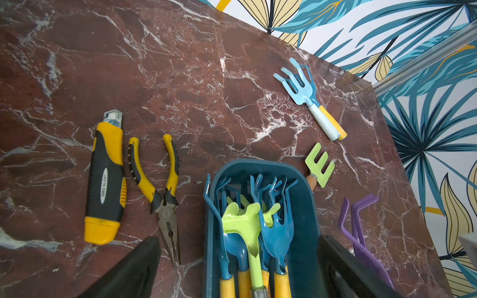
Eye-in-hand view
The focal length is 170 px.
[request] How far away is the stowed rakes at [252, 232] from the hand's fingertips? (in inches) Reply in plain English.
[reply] About 4.9 inches straight-line.
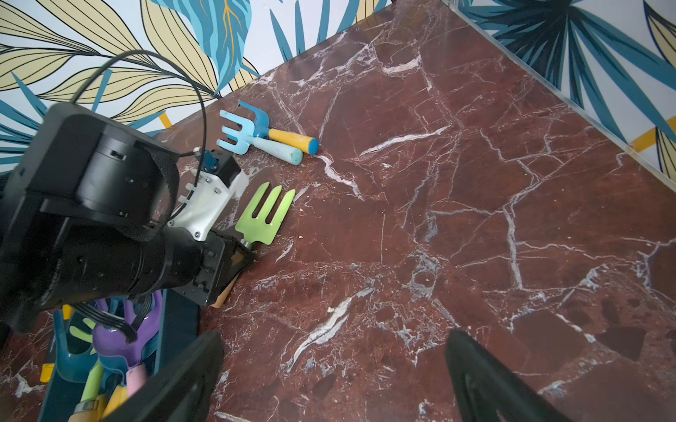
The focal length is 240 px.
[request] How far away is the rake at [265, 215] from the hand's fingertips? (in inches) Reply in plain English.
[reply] About 11.4 inches straight-line.
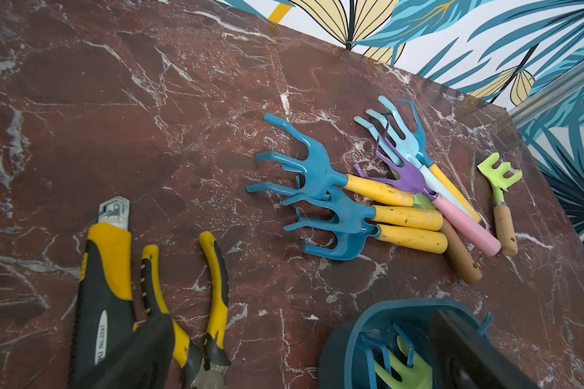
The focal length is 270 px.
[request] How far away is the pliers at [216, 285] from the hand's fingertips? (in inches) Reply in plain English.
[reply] About 5.7 inches straight-line.
